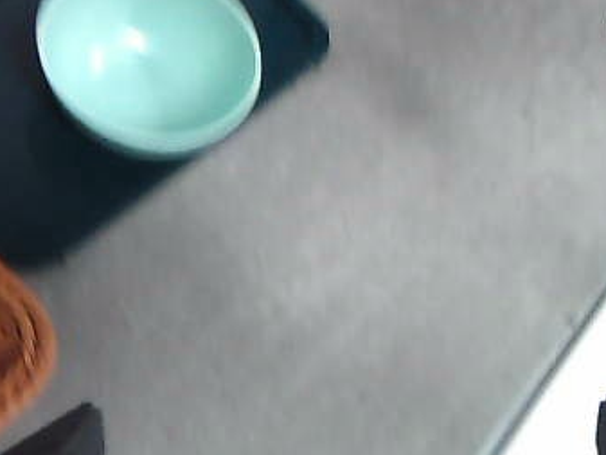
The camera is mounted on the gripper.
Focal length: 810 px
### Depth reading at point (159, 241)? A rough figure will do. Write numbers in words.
four hundred eighty-one millimetres

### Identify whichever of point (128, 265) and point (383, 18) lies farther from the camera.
point (383, 18)

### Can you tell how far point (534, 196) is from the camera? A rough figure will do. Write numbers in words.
five hundred seventy-five millimetres

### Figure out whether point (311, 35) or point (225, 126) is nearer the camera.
point (225, 126)

